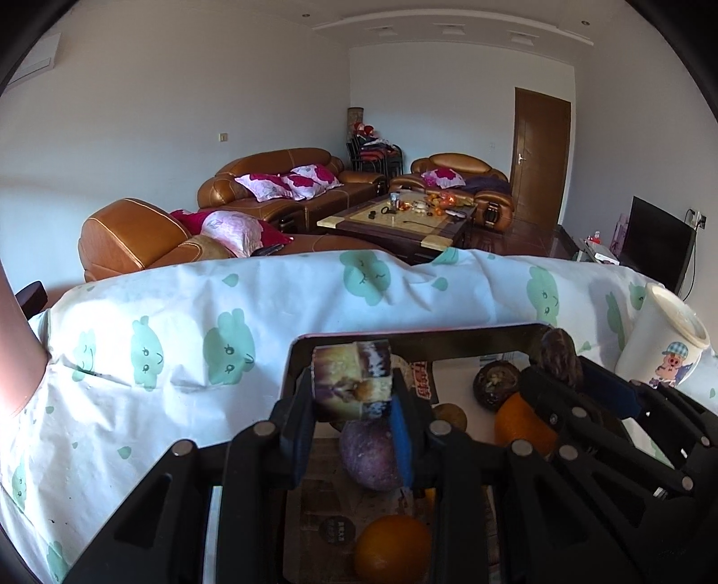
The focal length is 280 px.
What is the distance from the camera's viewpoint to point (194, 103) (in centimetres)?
165.7

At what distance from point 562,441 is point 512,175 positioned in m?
4.39

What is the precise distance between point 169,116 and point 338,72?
289.7 cm

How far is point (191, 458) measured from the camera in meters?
0.06

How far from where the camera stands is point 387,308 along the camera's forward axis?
199mm

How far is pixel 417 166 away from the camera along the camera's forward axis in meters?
3.42

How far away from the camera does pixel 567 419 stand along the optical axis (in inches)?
2.80

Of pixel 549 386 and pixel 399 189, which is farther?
pixel 399 189

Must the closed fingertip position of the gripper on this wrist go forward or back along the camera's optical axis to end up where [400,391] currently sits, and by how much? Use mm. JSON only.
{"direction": "back", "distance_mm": 34}

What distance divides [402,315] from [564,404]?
12.9cm

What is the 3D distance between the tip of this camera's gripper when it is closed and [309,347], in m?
0.06

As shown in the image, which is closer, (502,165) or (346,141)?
(502,165)

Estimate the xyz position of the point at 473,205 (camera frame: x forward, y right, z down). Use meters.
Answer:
(2.066, 1.047, -0.866)

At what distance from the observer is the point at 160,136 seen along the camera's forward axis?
1532 mm

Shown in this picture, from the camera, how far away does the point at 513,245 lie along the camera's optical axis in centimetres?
266.8

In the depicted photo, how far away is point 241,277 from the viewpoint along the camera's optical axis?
208mm

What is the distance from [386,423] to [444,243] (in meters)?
1.33

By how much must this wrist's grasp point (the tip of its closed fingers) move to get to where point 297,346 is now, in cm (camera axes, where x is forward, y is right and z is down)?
(3.9, -3.3, -1.0)

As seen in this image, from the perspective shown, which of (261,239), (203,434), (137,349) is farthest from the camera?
(261,239)

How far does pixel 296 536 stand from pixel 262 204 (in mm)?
2125

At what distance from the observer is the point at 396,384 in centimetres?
10.0

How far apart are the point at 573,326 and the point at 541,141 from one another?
4.33 meters

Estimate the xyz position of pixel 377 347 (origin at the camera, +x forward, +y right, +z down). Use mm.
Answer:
(106, 10, 15)

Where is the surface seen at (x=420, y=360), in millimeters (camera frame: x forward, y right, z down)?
(196, 51, 39)

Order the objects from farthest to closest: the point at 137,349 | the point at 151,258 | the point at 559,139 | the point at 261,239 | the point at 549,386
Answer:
the point at 559,139
the point at 261,239
the point at 151,258
the point at 137,349
the point at 549,386

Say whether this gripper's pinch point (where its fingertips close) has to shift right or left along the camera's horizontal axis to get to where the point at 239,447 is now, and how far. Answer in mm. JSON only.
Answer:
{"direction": "left", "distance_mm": 32}
